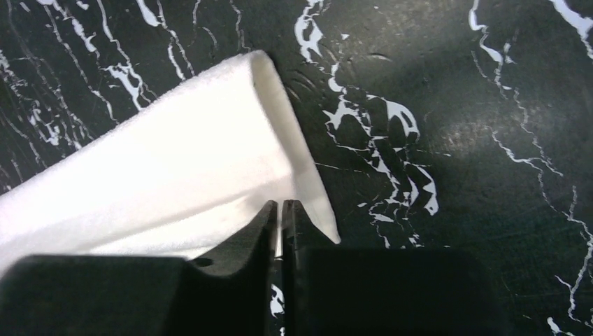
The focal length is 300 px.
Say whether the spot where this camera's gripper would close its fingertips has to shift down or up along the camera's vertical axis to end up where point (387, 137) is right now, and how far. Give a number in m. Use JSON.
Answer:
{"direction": "up", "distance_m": 0.038}

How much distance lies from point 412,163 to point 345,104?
0.056m

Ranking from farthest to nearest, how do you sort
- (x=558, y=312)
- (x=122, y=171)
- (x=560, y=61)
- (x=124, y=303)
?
(x=122, y=171) → (x=558, y=312) → (x=560, y=61) → (x=124, y=303)

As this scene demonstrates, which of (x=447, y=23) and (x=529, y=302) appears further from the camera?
(x=529, y=302)

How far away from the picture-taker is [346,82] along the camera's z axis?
0.611 feet

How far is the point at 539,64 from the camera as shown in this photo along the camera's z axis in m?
0.151

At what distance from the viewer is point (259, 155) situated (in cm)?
21.5

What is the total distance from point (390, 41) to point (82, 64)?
25.3 cm

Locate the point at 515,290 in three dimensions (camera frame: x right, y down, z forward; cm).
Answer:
(14.1, 7.7, 19.3)

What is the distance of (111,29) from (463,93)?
256 mm

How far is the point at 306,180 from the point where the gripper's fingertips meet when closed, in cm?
6.8

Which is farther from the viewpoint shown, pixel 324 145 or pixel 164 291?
pixel 324 145

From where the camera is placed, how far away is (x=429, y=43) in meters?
0.164

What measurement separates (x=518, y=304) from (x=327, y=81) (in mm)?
190

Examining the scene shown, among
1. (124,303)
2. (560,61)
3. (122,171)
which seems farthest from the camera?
(122,171)

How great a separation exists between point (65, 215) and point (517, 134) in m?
0.413

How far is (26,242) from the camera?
37.8 cm

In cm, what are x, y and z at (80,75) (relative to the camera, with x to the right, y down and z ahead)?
(-18.9, -8.4, 26.3)

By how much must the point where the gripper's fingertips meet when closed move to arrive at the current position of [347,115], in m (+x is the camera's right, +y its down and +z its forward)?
(0.040, -0.052, 0.044)

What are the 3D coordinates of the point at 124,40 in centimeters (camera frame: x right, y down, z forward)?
(-13.4, -10.1, 23.4)

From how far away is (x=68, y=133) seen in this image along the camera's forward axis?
0.295 metres

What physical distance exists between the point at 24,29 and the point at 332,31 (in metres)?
0.281

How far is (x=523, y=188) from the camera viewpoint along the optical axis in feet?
0.564

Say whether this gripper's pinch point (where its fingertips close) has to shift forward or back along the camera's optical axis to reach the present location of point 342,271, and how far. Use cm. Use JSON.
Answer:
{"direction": "back", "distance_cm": 11.6}

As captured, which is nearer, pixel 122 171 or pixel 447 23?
pixel 447 23

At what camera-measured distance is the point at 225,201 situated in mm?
242

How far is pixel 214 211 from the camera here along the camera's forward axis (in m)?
0.251
